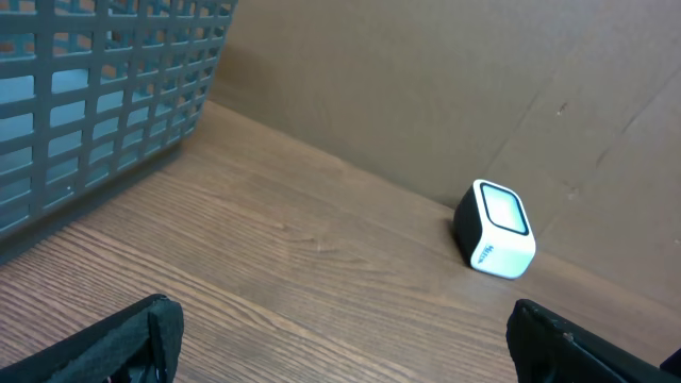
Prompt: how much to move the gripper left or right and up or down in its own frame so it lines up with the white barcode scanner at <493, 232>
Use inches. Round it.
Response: You'd move 8 inches to the right and 7 inches down.

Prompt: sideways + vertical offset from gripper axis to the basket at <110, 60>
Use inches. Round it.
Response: The alignment correction needed for the basket at <110, 60> in the gripper frame is 6 inches to the left and 2 inches up.

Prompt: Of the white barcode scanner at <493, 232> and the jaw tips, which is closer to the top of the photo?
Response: The white barcode scanner at <493, 232> is closer to the top edge than the jaw tips.

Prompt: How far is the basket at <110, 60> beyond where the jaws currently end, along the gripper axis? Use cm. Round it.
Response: About 17 centimetres along the axis.

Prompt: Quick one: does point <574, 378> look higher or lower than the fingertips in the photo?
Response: In the photo, point <574, 378> appears lower than the fingertips.

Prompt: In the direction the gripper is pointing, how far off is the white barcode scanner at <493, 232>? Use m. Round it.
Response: 0.32 metres.

